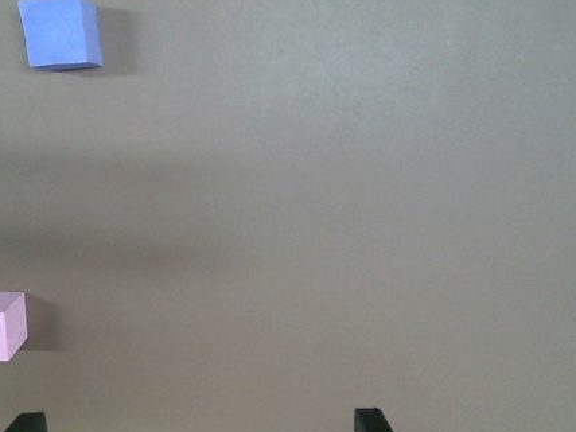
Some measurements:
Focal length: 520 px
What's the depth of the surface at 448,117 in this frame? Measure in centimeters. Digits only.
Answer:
59
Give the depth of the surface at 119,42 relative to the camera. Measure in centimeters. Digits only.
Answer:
54
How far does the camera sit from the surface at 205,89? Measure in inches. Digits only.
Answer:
22
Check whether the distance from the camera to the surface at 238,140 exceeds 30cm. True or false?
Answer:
true
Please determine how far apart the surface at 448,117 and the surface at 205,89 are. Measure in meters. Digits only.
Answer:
0.27
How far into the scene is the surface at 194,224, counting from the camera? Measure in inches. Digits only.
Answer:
23
